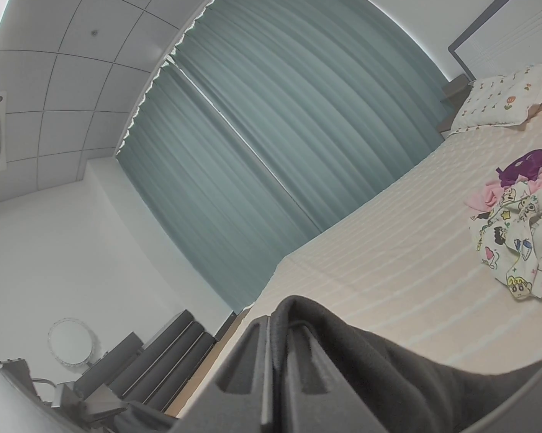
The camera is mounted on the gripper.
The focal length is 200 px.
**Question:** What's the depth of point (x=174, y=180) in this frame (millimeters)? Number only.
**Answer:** 2200

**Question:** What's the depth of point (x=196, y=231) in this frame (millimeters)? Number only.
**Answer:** 2304

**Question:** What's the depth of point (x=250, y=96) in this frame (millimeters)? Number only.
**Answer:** 1631

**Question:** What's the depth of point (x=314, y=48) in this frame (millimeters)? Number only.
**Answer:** 1330

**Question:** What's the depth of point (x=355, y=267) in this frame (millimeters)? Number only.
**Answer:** 703

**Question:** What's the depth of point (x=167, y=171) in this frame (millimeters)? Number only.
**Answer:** 2201

